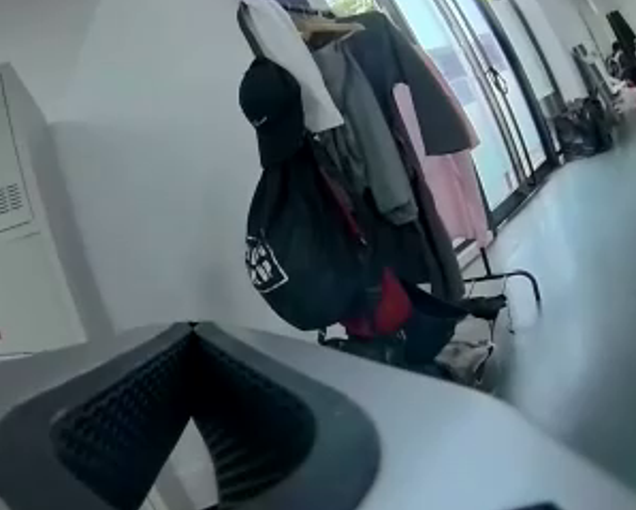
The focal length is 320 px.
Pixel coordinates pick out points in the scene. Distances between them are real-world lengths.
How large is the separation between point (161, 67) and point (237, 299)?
1036 mm

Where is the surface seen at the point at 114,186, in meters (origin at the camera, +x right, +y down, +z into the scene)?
(-0.747, -0.233, 1.019)

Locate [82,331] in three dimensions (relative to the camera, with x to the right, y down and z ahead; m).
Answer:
(-0.523, 0.211, 0.630)

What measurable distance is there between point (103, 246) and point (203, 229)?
39.6cm

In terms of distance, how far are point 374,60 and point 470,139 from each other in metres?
0.352

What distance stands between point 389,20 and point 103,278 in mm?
1310

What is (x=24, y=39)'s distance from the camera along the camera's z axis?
75.2cm

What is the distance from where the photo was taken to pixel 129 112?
3.361 feet

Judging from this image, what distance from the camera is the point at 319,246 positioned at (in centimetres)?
72.3

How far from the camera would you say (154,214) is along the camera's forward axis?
110.8cm

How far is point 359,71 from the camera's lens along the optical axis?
2.856ft

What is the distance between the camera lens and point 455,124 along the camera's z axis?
2.931ft

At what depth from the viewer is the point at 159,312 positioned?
1.140 metres

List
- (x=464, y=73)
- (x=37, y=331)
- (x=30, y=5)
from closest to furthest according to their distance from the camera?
(x=37, y=331)
(x=30, y=5)
(x=464, y=73)

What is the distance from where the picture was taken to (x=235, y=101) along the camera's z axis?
1253 mm

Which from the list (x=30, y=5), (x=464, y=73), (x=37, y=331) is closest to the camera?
(x=37, y=331)

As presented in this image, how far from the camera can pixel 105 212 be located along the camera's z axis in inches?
39.79

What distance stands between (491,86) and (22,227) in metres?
3.505

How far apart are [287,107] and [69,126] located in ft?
2.986

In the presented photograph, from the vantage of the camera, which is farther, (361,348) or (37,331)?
(361,348)

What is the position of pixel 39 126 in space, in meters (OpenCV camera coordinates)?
(-0.857, -0.375, 0.701)

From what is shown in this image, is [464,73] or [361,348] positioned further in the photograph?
[464,73]
